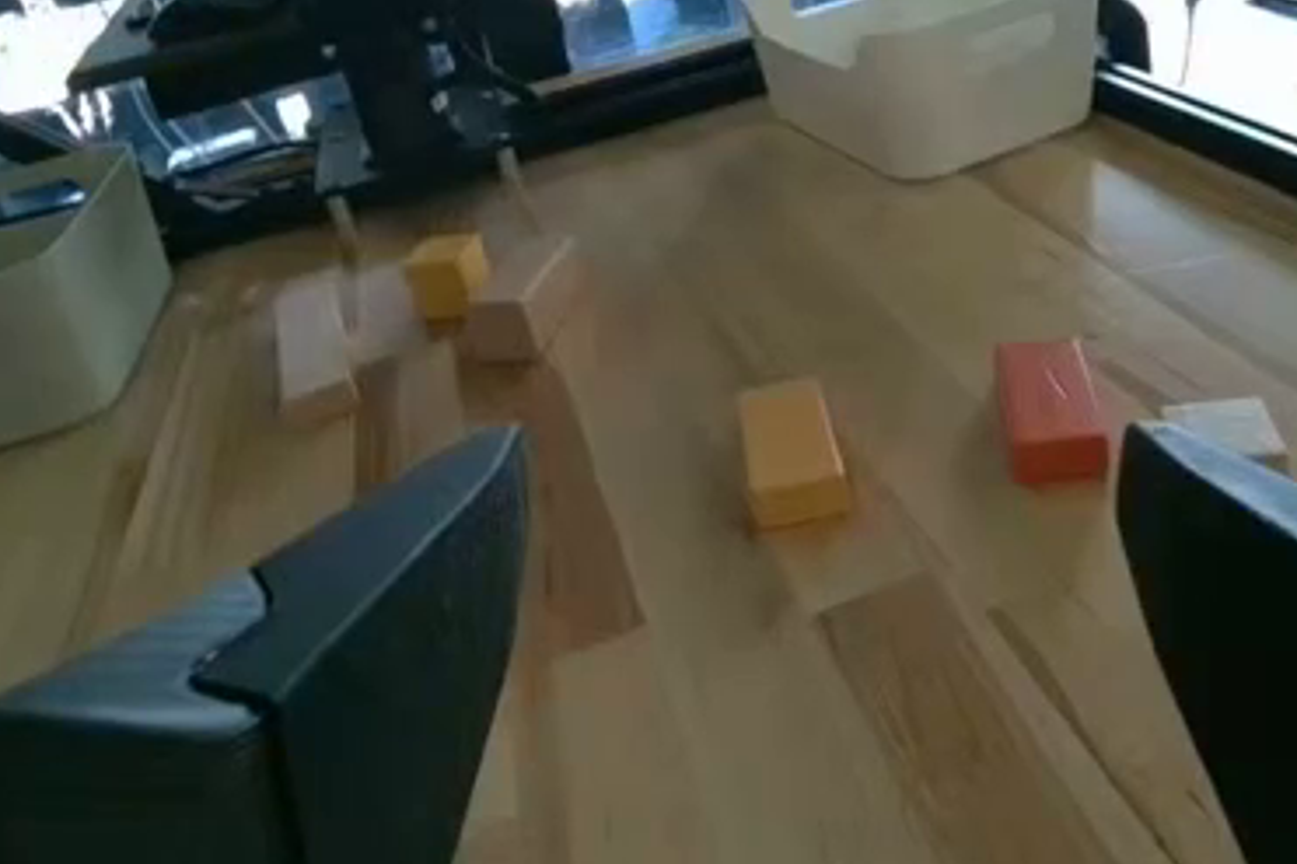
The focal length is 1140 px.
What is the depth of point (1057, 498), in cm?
34.6
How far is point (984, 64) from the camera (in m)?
0.563
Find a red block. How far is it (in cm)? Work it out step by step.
Location: (1050, 418)
Edges: (1005, 417), (1095, 404)
Apparent span = √((1095 − 1005)² + (417 − 404)²) = 91 px
Real span ≈ 2.8 cm
Depth = focal length × real span / apparent span = 1140 × 2.8 / 91 = 35.1 cm
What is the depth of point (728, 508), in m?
0.370
